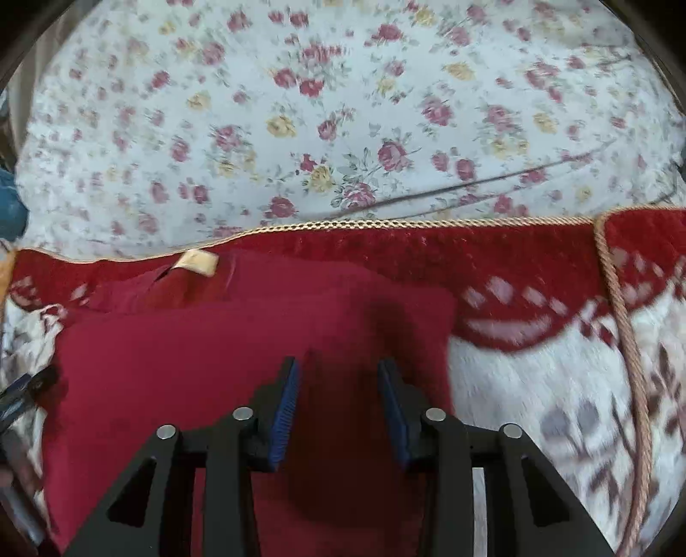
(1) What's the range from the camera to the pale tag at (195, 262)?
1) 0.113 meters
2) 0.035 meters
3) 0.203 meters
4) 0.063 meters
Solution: 3
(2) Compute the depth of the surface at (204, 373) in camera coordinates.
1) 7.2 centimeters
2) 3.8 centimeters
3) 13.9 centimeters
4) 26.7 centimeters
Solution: 3
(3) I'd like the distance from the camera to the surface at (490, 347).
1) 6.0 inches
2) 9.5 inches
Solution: 1
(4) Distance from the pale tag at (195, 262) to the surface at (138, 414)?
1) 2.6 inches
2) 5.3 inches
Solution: 2
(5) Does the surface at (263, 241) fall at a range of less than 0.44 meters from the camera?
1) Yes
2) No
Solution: 1
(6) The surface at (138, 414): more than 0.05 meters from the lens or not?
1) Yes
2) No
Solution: 1
